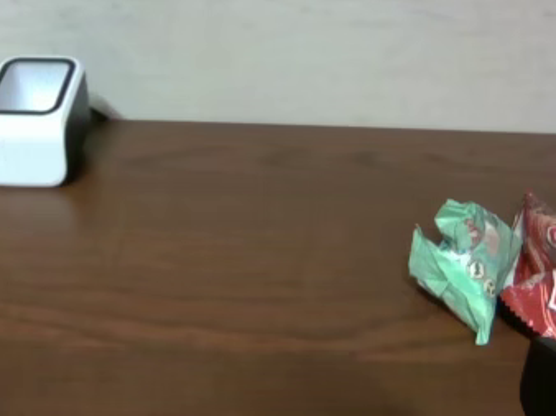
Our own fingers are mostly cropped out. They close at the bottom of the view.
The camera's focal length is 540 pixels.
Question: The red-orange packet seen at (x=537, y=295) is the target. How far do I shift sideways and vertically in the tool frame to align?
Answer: right by 17.4 cm, then down by 10.6 cm

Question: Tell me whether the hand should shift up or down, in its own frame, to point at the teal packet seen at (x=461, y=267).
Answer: down

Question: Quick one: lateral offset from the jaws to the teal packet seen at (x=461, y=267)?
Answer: right by 13.5 cm

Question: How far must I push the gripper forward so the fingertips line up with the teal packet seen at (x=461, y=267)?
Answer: 21.0 cm

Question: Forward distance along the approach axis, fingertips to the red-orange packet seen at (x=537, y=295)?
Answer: 19.0 cm

